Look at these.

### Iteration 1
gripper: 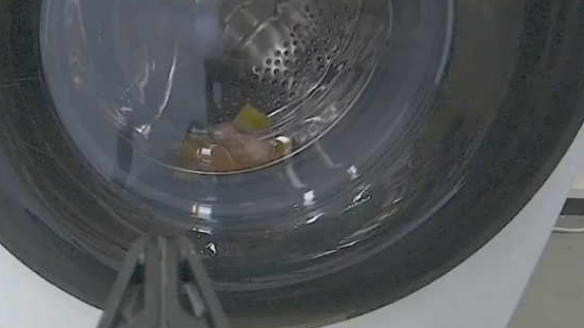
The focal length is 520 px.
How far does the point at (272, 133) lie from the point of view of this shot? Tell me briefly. It's 0.476 m away.

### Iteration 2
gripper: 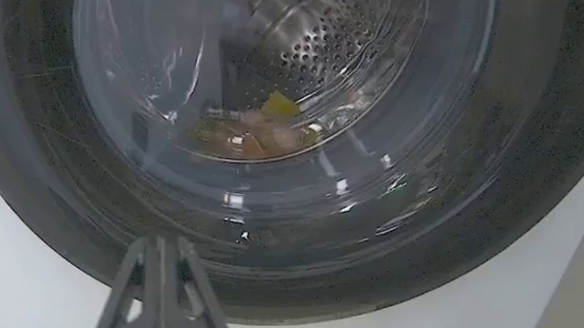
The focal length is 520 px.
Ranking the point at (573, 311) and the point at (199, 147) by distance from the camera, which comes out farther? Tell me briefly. It's the point at (573, 311).
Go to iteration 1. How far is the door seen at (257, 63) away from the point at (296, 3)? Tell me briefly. My estimate is 0.055 m.
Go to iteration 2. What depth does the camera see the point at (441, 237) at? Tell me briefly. The depth is 0.466 m.
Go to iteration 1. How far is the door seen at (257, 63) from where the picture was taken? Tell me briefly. Its depth is about 0.447 m.
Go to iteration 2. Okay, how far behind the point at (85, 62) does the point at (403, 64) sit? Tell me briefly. 0.061 m, approximately.
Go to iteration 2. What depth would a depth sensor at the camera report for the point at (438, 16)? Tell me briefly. The depth is 0.441 m.
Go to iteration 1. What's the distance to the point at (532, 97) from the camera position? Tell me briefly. Roughly 0.424 m.
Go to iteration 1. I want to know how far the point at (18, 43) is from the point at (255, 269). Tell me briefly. They're about 0.268 m apart.
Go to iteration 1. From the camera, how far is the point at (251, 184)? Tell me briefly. It's 0.484 m away.
